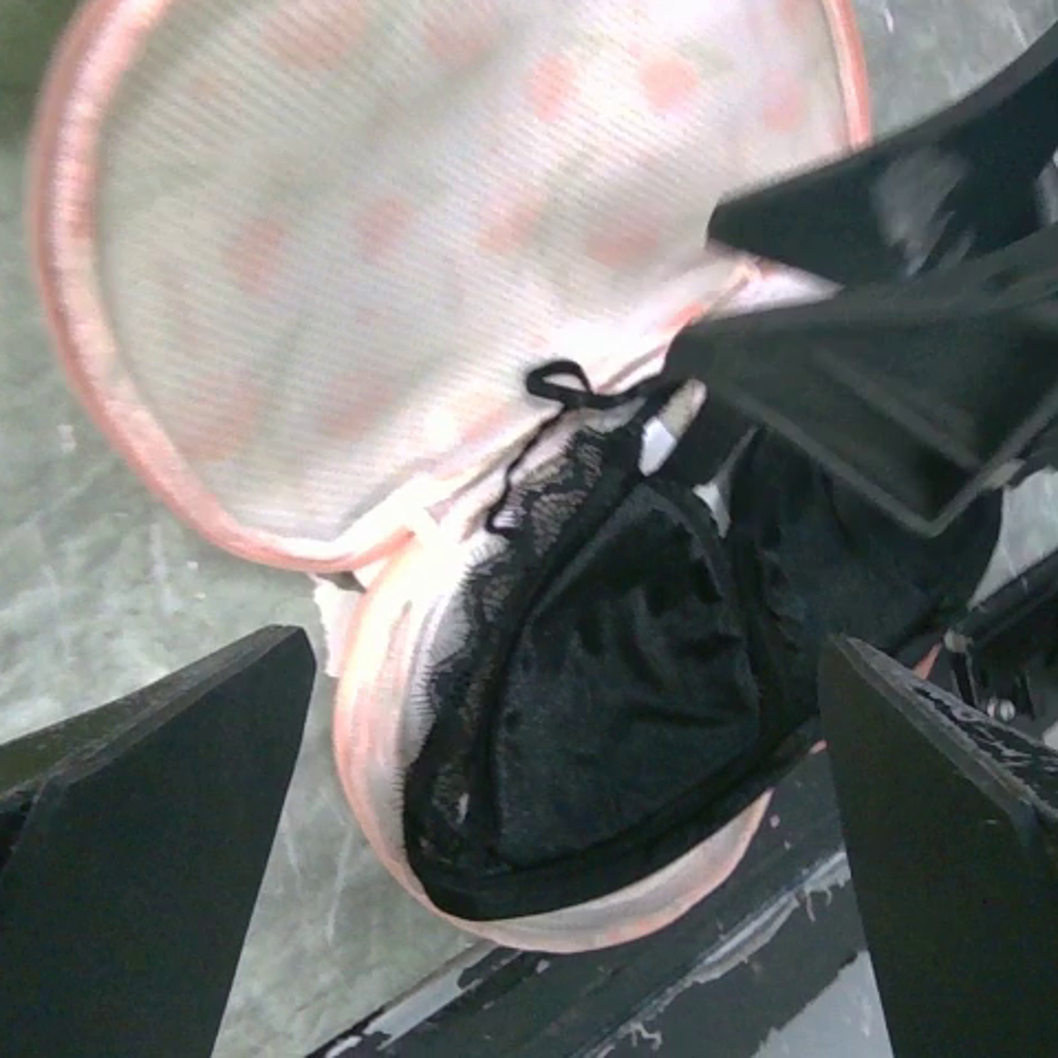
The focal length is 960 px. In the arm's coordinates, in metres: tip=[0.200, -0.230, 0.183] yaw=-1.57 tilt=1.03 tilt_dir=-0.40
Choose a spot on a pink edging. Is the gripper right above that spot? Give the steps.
Pink edging: pixel (270, 549)
Going straight down, the gripper lands at: (279, 601)
Error right in the image ≈ -0.010 m
Error up in the image ≈ 0.016 m
Image right, in the arm's axes = (cos(yaw), sin(yaw)) = (cos(-1.57), sin(-1.57)) = (0.001, -1.000)
Image up, in the arm's axes = (-sin(yaw), cos(yaw)) = (1.000, 0.001)
Move = error right · image right + error up · image up = -0.010 · (0.001, -1.000) + 0.016 · (1.000, 0.001) = (0.016, 0.010) m
Target = tip + move = (0.200, -0.230) + (0.016, 0.010) = (0.216, -0.220) m
Distance to move = √(0.016² + 0.010²) = 0.019 m
Lined up (within 0.02 m)? 0.019 < 0.02, so yes
